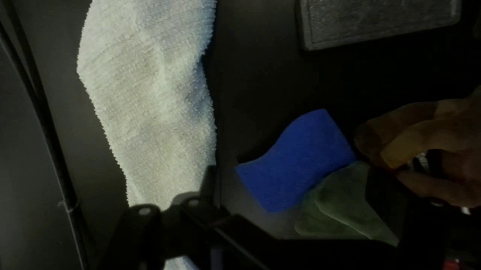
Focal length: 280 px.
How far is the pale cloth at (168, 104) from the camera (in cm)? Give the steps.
Real size ≈ 11.5 cm
Opposite edges: (93, 104), (212, 105)
Apparent size = √((212 − 93)² + (105 − 104)²) = 119 px
Distance from the camera = focal length × real size / apparent size = 280 × 11.5 / 119 = 27.1 cm
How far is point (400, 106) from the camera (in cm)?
26.5
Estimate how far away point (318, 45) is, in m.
0.243
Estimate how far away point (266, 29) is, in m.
0.253
